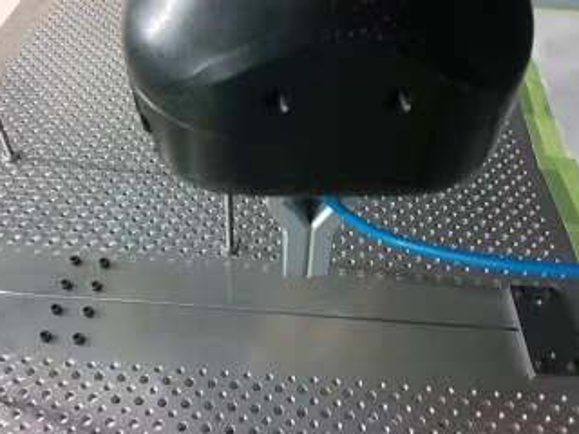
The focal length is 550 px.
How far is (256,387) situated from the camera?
1.587 ft

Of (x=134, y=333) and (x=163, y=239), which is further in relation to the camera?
(x=163, y=239)

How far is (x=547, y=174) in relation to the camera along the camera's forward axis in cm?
70.4

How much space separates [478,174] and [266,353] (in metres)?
0.365

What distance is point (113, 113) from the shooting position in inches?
28.76

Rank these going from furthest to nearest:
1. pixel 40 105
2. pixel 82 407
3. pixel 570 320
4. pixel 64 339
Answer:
pixel 40 105 → pixel 570 320 → pixel 64 339 → pixel 82 407

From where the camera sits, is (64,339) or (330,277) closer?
(64,339)

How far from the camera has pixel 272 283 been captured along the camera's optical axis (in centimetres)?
56.4

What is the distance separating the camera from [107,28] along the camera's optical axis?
0.879 meters

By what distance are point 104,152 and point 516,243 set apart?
497 millimetres

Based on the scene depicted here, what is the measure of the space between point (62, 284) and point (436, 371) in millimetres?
372

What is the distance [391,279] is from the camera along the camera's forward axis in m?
0.578

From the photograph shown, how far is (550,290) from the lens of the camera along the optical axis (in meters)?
0.576

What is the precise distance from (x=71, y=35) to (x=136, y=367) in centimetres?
59.4

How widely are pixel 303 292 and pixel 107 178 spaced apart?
27.6cm

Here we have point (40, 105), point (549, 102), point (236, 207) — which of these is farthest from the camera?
point (549, 102)

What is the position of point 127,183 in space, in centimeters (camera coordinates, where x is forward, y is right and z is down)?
(64.5, -19.2, -4.0)

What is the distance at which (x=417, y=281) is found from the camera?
579 millimetres

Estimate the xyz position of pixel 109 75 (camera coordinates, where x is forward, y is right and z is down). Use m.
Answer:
(0.790, -0.260, -0.205)

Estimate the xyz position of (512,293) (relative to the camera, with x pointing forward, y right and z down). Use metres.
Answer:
(0.568, 0.225, 0.078)

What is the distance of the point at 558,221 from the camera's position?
2.131 ft

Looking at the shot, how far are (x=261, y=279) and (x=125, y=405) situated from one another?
0.180 m
